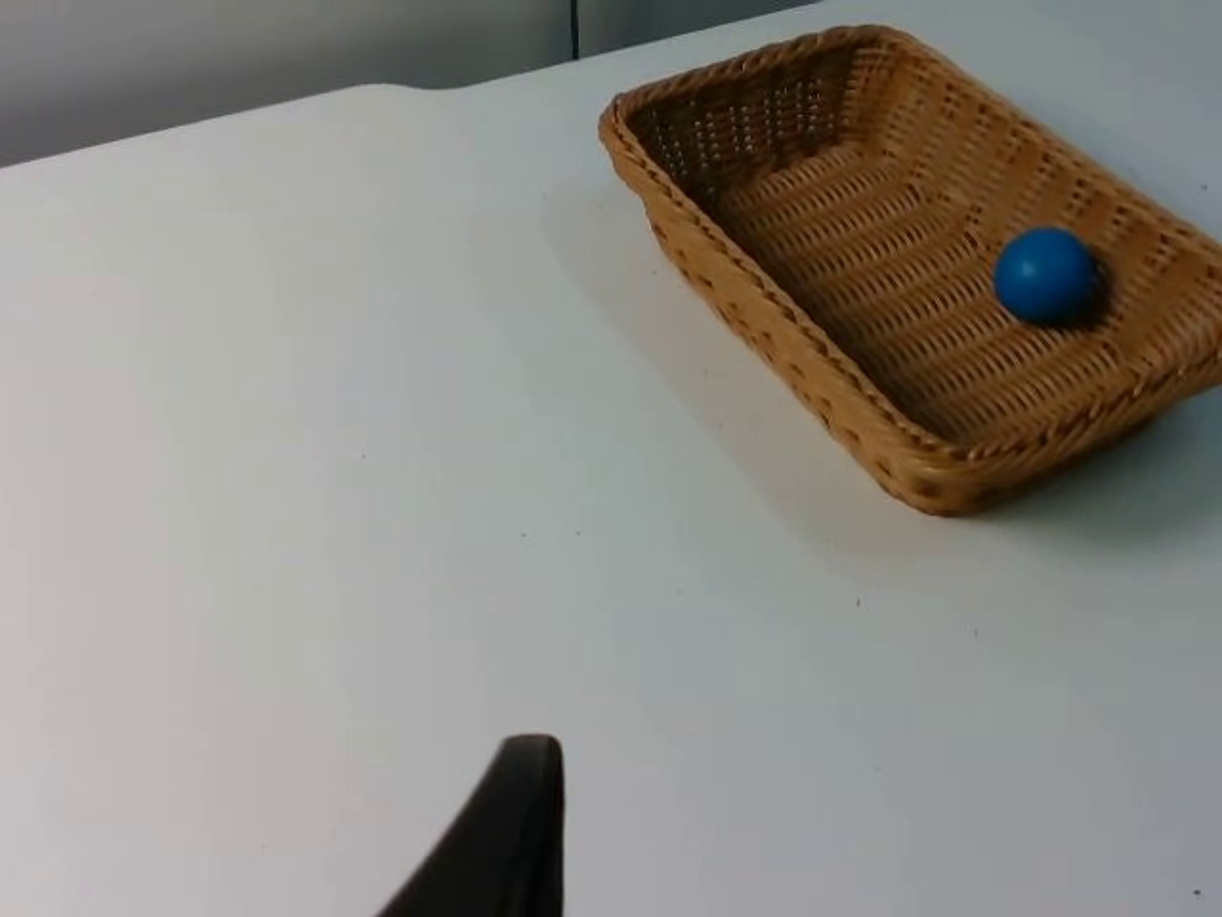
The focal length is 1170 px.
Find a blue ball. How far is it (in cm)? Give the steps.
Position in the image: (1045, 266)
Endpoints: (1044, 228), (1044, 323)
Apparent size = 323 - 228 = 95 px
Physical size: about 4.4 cm
Distance from the camera = focal length * physical size / apparent size = 1170 * 4.4 / 95 = 54.2 cm
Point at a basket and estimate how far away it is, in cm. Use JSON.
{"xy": [833, 182], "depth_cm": 64.7}
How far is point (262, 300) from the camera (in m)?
0.591
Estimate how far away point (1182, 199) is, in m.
0.654
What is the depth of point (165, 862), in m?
0.381
